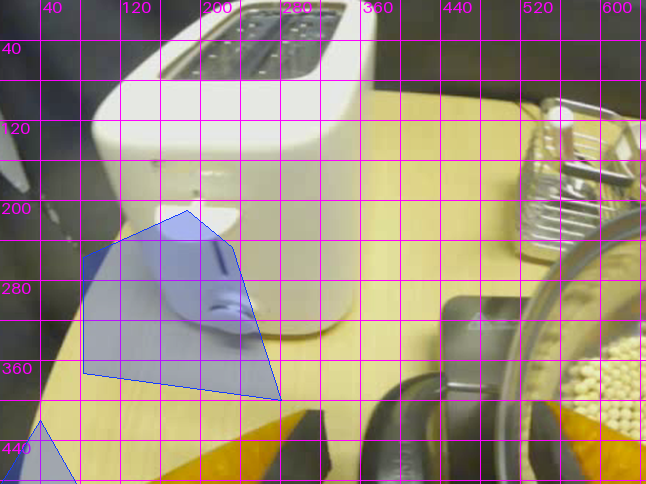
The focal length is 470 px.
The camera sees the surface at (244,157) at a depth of 20.0 centimeters.
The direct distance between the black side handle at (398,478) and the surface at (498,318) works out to 16.4 centimeters.
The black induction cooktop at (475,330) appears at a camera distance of 24.7 centimeters.
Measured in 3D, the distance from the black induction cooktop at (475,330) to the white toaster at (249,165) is 15.8 centimeters.
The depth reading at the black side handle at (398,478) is 11.1 centimeters.
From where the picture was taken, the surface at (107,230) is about 82.4 centimeters away.
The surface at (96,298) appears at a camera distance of 35.1 centimeters.
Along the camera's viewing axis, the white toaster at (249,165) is 20.2 centimeters out.
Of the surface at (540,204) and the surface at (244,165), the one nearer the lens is the surface at (244,165).
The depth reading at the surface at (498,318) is 25.1 centimeters.
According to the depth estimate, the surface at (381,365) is 29.6 centimeters from the camera.
